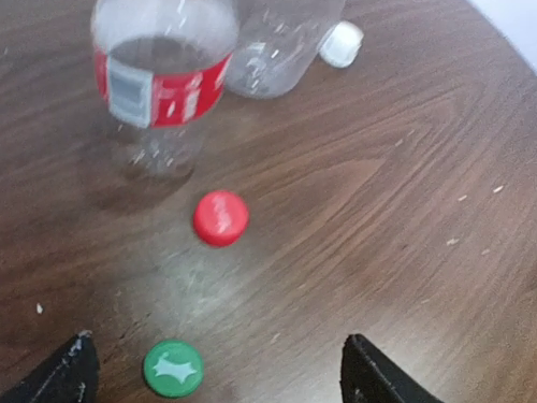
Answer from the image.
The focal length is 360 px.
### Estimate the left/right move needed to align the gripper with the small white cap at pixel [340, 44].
106 mm to the right

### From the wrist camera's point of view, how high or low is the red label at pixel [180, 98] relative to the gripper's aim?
54 mm up

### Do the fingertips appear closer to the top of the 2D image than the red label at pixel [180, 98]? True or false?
false

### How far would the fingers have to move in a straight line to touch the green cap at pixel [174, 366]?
76 mm

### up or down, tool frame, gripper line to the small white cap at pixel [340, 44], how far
66 mm up

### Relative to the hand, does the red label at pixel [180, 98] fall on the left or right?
left

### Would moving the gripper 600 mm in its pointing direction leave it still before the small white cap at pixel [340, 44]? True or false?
false

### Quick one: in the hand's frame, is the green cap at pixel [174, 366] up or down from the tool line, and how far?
63 mm down

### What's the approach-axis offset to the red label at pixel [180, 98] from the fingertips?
78 mm

